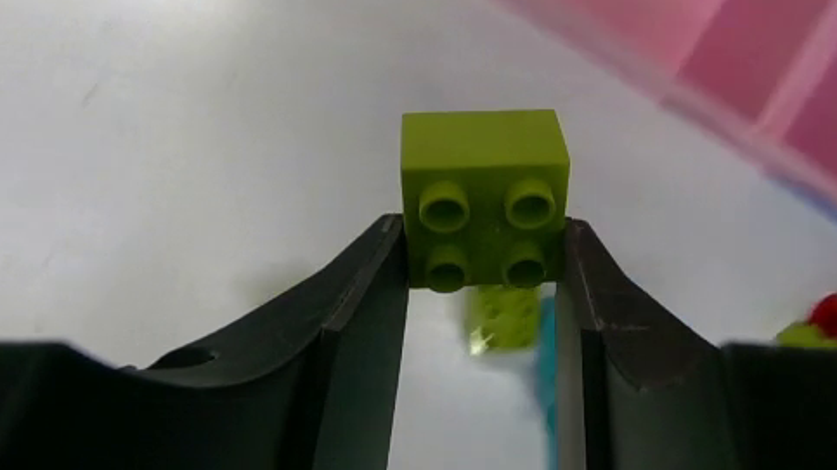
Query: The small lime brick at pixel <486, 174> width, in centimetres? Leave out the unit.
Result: 3.2
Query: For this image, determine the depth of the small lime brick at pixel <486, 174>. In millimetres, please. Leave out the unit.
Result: 130
